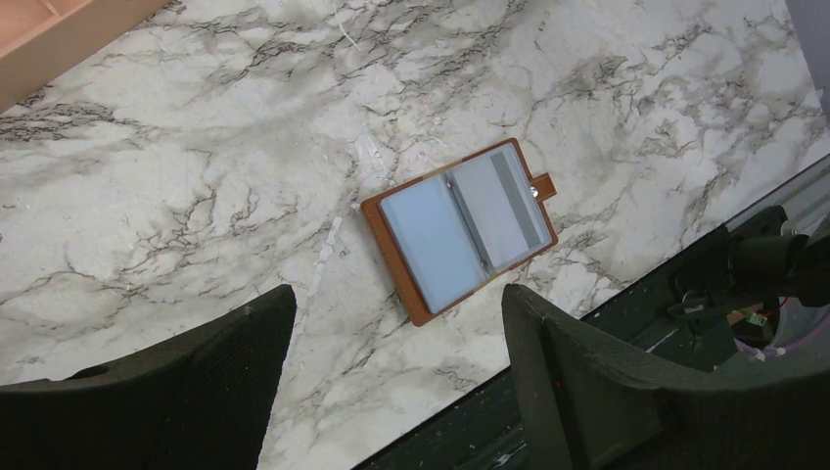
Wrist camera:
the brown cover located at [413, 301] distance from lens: 32.1 centimetres
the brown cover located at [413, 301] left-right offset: right by 0.4 centimetres
